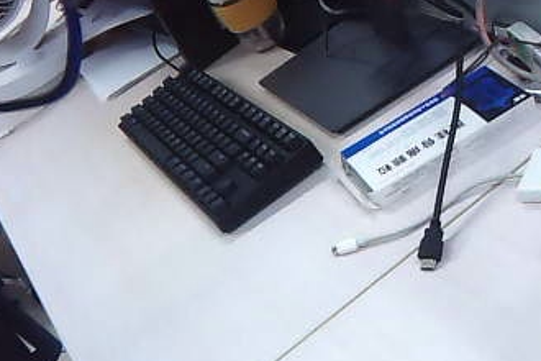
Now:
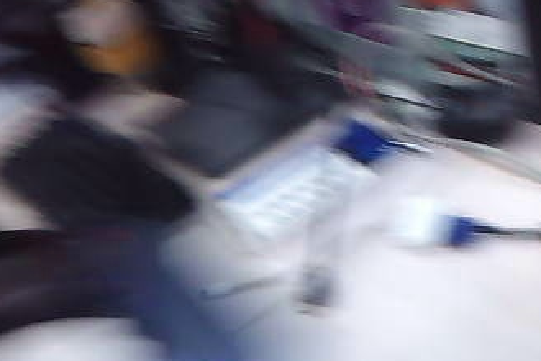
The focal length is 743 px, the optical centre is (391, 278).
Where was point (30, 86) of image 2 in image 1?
[163, 50]
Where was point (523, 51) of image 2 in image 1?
out of view
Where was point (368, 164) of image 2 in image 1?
[495, 115]
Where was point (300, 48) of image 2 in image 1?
out of view
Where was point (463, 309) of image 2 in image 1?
out of view
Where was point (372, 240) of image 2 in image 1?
[497, 194]
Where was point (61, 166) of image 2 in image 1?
[197, 126]
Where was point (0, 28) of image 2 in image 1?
out of view
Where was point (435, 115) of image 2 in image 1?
out of view
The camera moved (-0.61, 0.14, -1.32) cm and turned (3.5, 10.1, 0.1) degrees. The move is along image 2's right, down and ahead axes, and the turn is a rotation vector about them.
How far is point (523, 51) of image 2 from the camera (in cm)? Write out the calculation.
In image 1: out of view, so can't triangulate
Estimated depth ~ 44.3 cm
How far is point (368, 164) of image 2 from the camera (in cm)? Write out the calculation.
In image 1: (495, 115)
Lens distortion: small
Without the rotation = (495, 115) rotated by (-3.5, -10.1, -0.1) degrees = (363, 163)
Disparity in x = 363 - 368 = -5 px, too small to triangulate
Estimated depth ~ 77.7 cm
